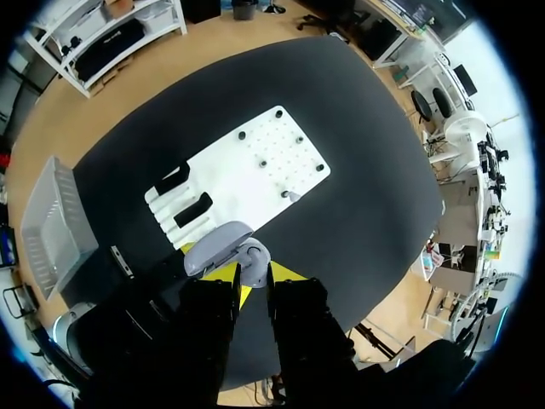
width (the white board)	16 centimeters
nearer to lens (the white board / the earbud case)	The earbud case
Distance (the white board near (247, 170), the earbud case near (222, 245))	21 centimeters
